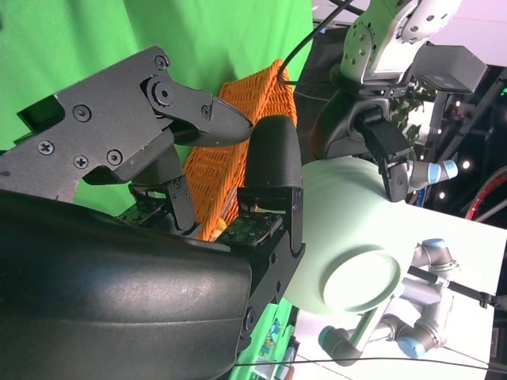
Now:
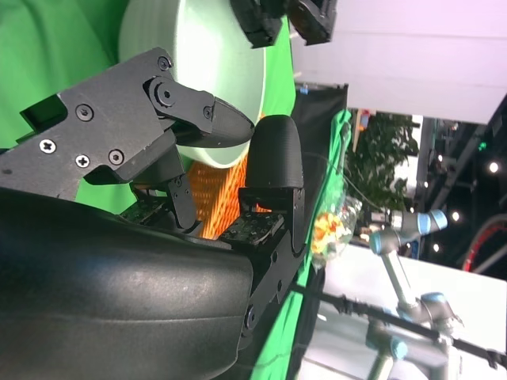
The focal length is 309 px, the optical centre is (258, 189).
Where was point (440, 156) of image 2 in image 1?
[457, 101]
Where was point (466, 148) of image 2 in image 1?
[487, 93]
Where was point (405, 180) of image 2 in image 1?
[418, 127]
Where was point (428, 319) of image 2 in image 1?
[427, 262]
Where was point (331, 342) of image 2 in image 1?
hidden
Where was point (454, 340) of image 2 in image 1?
[449, 282]
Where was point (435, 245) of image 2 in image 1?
[441, 192]
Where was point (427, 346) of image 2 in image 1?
[423, 286]
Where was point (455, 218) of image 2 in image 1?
[465, 167]
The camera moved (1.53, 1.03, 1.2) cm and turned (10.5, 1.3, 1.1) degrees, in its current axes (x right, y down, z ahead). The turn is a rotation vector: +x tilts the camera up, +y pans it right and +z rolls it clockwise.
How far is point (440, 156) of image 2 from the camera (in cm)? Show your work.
In image 1: (457, 101)
Lens distortion: small
Without the rotation = (457, 101) rotated by (-10.5, -1.3, -1.1) degrees = (439, 157)
Disparity in x = 439 − 440 = -1 px, too small to triangulate
Depth by eye ≈ 629.8 cm
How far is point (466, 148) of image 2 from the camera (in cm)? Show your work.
In image 1: (487, 93)
Lens distortion: small
Without the rotation = (487, 93) rotated by (-10.5, -1.3, -1.1) degrees = (466, 149)
Disparity in y = 149 − 148 = 1 px, too small to triangulate
Depth by eye ≈ 569.1 cm
